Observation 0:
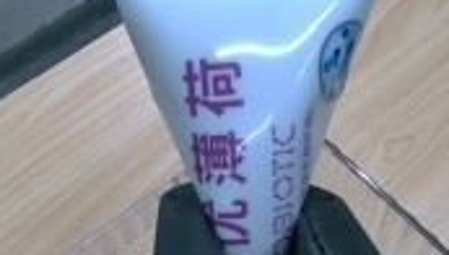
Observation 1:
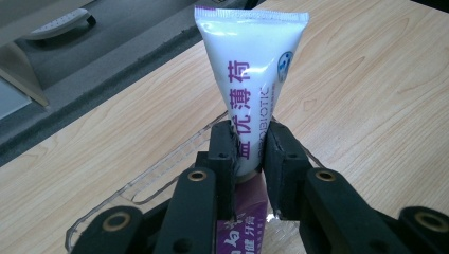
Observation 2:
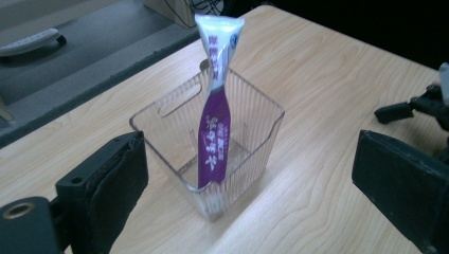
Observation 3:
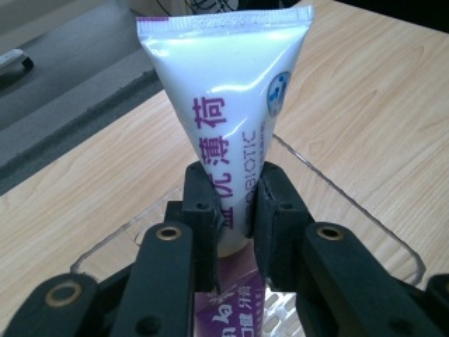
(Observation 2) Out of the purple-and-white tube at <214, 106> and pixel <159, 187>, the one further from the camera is pixel <159, 187>.
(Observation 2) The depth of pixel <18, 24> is 996 mm.
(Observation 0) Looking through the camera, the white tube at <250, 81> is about 75 mm away.
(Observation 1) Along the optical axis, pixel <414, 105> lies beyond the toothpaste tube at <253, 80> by 160 mm.
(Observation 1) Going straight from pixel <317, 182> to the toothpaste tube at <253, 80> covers 38 mm.
